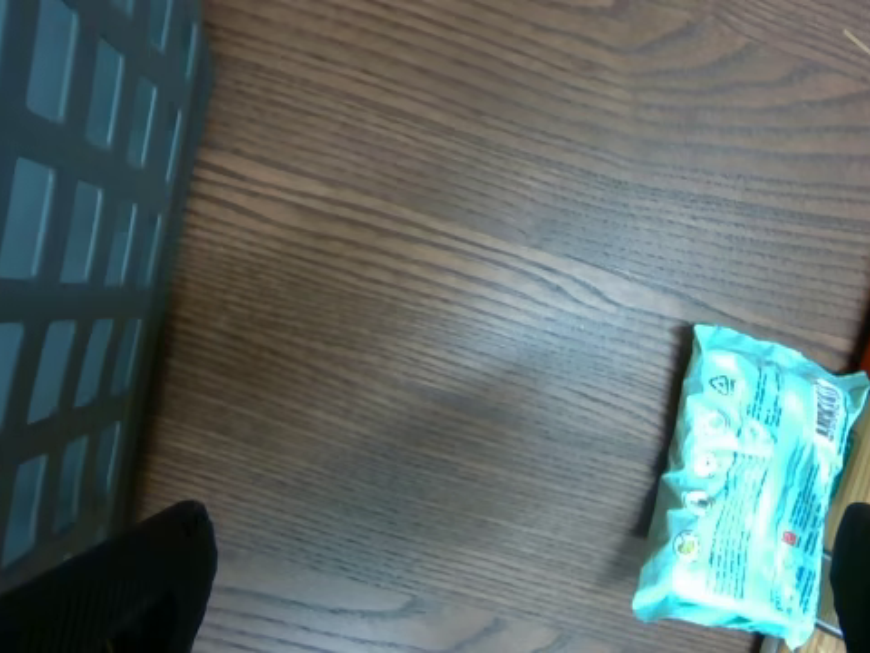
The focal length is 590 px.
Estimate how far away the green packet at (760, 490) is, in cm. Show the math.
Real span ≈ 6.8 cm
Endpoints: (668, 470), (827, 506)
Span in the image = √((827 - 668)² + (506 - 470)²) = 163 px
Depth = focal length × real span / span in the image = 590 × 6.8 / 163 = 24.6 cm
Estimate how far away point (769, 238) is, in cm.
27.6
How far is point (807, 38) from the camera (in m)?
0.276
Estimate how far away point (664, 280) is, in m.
0.271
